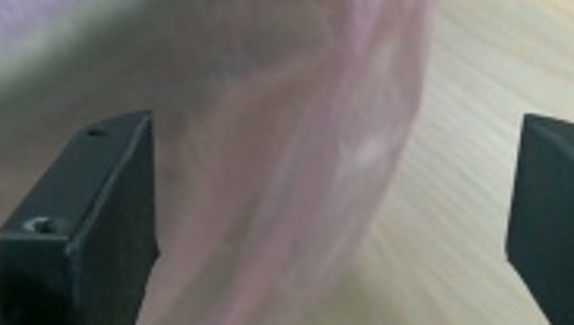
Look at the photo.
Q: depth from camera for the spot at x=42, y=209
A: 7.5 centimetres
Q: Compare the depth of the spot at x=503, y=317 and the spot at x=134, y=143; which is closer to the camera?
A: The spot at x=134, y=143
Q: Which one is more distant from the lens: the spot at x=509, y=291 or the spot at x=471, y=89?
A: The spot at x=471, y=89
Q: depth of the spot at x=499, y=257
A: 27.6 centimetres
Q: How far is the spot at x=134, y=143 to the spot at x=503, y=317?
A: 21.0 centimetres
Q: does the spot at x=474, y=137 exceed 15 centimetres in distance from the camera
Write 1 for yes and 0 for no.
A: 1
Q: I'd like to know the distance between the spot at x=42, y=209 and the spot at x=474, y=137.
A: 25.3 centimetres
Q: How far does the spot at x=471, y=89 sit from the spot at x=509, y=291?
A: 9.4 centimetres
